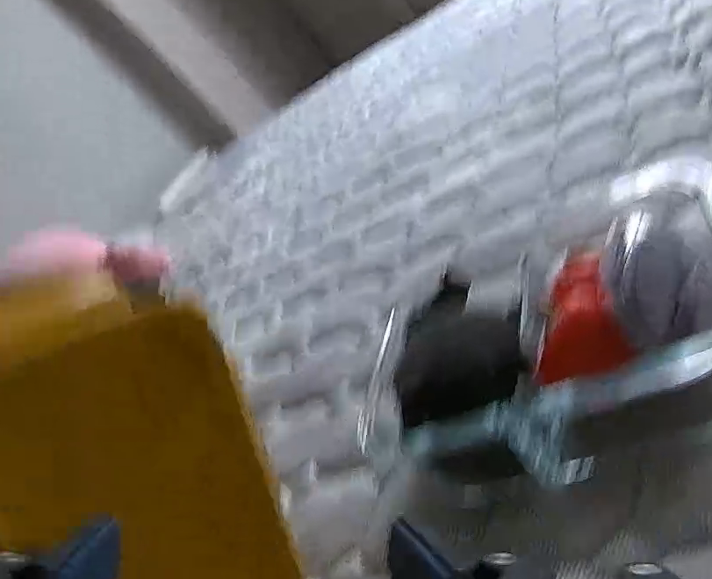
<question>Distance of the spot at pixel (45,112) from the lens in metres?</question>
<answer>1.45</answer>
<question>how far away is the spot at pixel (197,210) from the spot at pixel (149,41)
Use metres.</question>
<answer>0.67</answer>
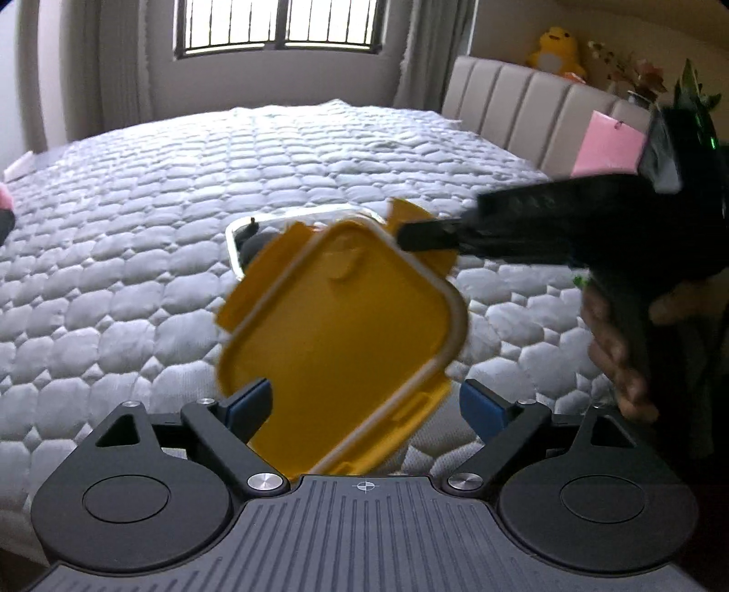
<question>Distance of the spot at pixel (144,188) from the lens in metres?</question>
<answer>0.56</answer>
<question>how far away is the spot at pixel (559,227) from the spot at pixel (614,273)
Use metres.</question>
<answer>0.04</answer>
